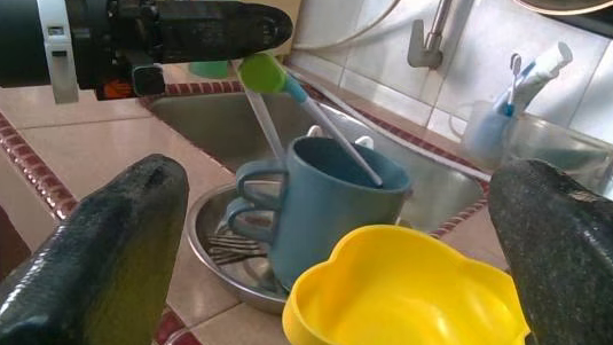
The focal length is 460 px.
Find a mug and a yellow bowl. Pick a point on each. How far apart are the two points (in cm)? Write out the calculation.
Mug: at (328, 197), depth: about 27.6 cm
Yellow bowl: at (417, 328), depth: about 27.4 cm
Gap across the image: about 9.5 cm
Depth gap = 27.6 - 27.4 = 0.2 cm
Total distance = sqrt(gap across the image^2 + depth gap^2) = sqrt(9.5^2 + 0.2^2) = 9.5 cm
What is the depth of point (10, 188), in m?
0.41
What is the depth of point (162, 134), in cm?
50.3
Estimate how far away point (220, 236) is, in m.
0.34
